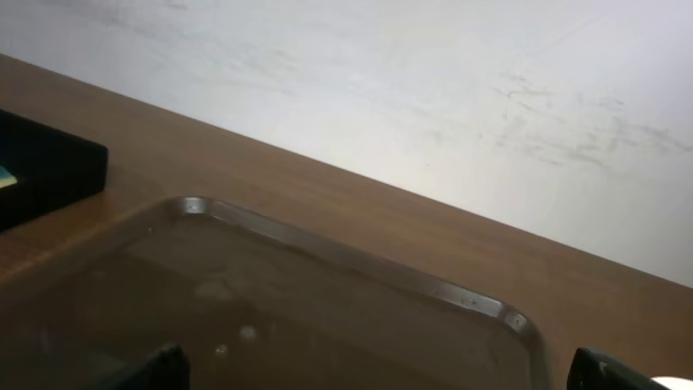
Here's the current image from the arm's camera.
How far the fingers are from the smaller black tray at (54, 177)?
1. 188.7 cm 2. 89.6 cm 3. 42.6 cm 4. 397.2 cm
-> 3
